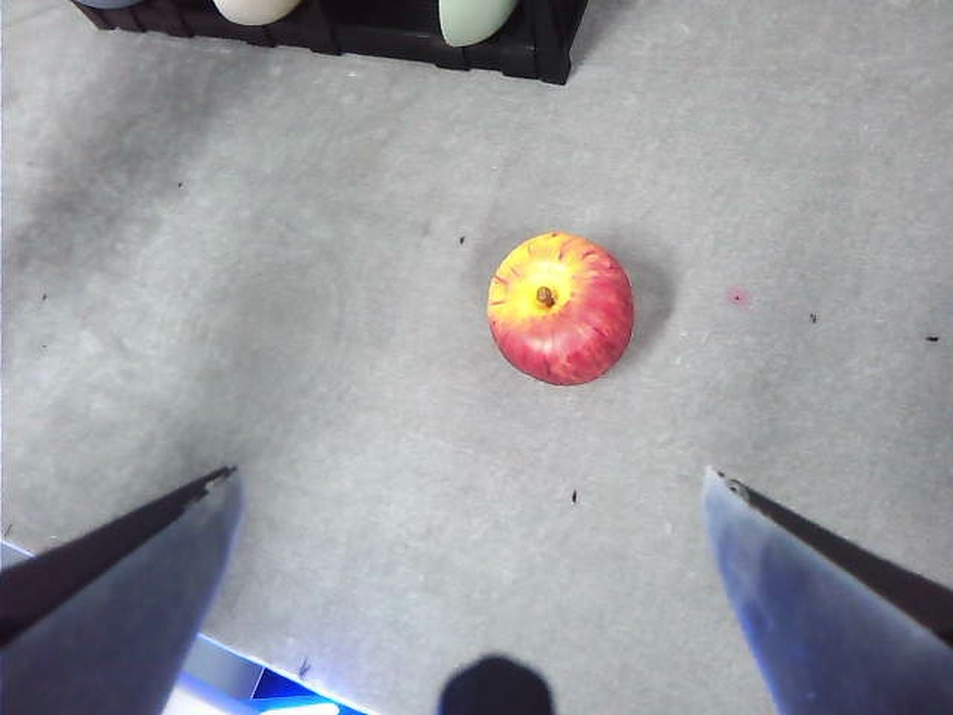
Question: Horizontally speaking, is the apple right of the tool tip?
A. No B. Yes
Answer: B

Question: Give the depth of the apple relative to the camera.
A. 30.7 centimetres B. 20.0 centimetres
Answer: A

